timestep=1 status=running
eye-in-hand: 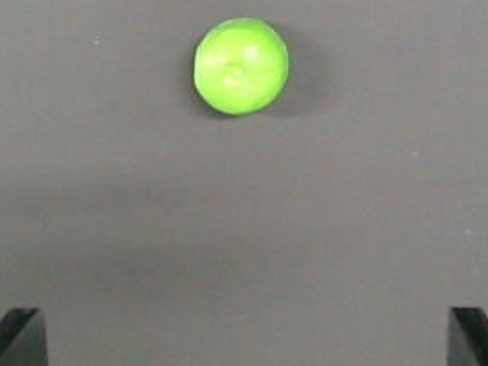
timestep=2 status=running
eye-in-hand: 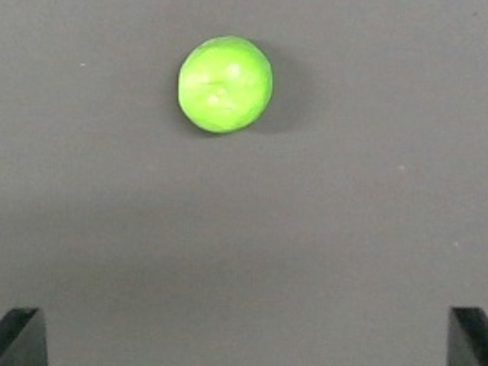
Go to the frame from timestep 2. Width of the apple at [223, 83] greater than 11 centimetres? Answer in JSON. {"result": false}
